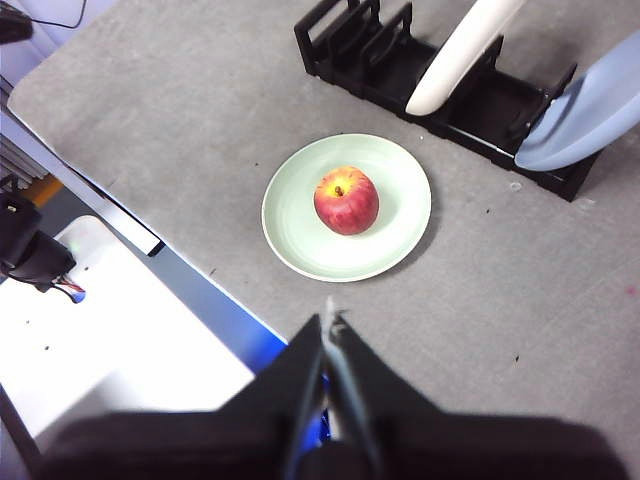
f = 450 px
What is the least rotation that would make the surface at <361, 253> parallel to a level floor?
12 deg

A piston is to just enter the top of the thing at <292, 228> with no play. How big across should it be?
18.8 cm

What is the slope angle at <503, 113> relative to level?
1 deg

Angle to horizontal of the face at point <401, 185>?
26 deg

